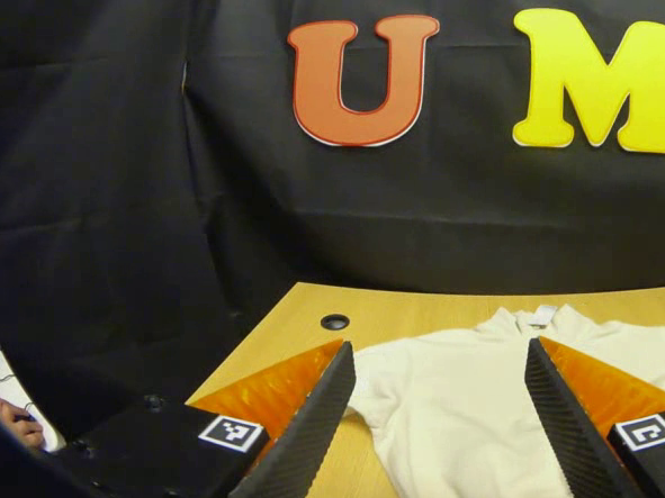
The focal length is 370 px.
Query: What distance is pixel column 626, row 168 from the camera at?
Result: 18.2 in.
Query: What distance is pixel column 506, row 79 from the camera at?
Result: 19.6 in.
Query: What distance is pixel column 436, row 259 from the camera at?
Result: 26.7 in.
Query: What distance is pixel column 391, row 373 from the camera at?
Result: 19.7 in.
